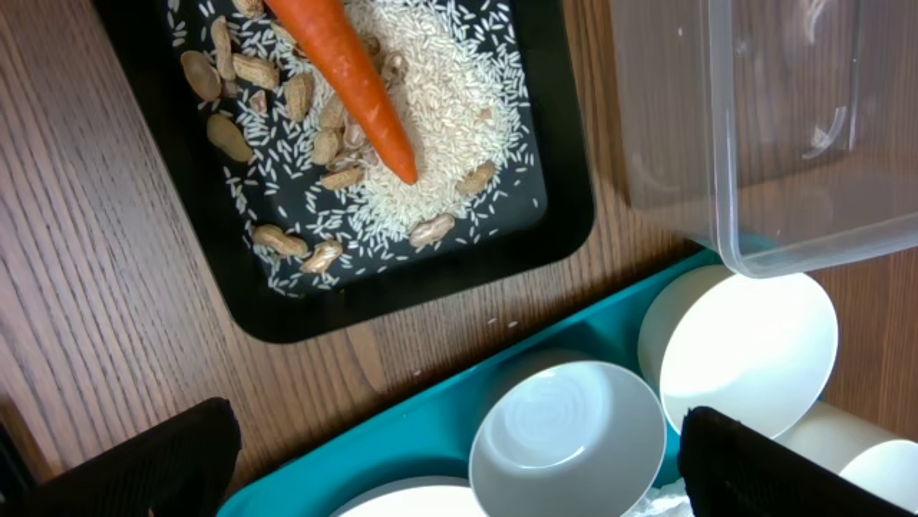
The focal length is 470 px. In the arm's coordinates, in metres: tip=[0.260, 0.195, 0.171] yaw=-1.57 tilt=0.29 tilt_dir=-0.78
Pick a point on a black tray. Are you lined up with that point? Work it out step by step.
Black tray: at (278, 318)
Where the gripper would land: (395, 241)
Offset right in the image ≈ -0.062 m
Offset up in the image ≈ -0.035 m
Image right, in the arm's axes = (cos(yaw), sin(yaw)) = (cos(-1.57), sin(-1.57)) = (0.001, -1.000)
Image up, in the arm's axes = (-sin(yaw), cos(yaw)) = (1.000, 0.001)
Move = offset right · image right + offset up · image up = -0.062 · (0.001, -1.000) + (-0.035) · (1.000, 0.001) = (-0.035, 0.062) m
New position = tip + move = (0.260, 0.195) + (-0.035, 0.062) = (0.225, 0.257) m
Length of the move = √((-0.035)² + 0.062²) = 0.071 m
Lined up (within 0.02 m)? 0.071 ≥ 0.02, so no
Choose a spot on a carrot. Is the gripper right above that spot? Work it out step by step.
Carrot: at (326, 22)
Where the gripper would land: (395, 241)
Offset right in the image ≈ -0.029 m
Offset up in the image ≈ 0.105 m
Image right, in the arm's axes = (cos(yaw), sin(yaw)) = (cos(-1.57), sin(-1.57)) = (0.001, -1.000)
Image up, in the arm's axes = (-sin(yaw), cos(yaw)) = (1.000, 0.001)
Move = offset right · image right + offset up · image up = -0.029 · (0.001, -1.000) + 0.105 · (1.000, 0.001) = (0.105, 0.029) m
New position = tip + move = (0.260, 0.195) + (0.105, 0.029) = (0.365, 0.224) m
Length of the move = √(0.105² + 0.029²) = 0.109 m
Lined up (within 0.02 m)? 0.109 ≥ 0.02, so no
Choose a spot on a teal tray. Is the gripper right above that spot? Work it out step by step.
Teal tray: at (412, 443)
Where the gripper would land: (395, 241)
Offset right in the image ≈ 0.008 m
Offset up in the image ≈ -0.133 m
Image right, in the arm's axes = (cos(yaw), sin(yaw)) = (cos(-1.57), sin(-1.57)) = (0.001, -1.000)
Image up, in the arm's axes = (-sin(yaw), cos(yaw)) = (1.000, 0.001)
Move = offset right · image right + offset up · image up = 0.008 · (0.001, -1.000) + (-0.133) · (1.000, 0.001) = (-0.133, -0.008) m
New position = tip + move = (0.260, 0.195) + (-0.133, -0.008) = (0.127, 0.187) m
Length of the move = √((-0.133)² + (-0.008)²) = 0.133 m
Lined up (within 0.02 m)? 0.133 ≥ 0.02, so no
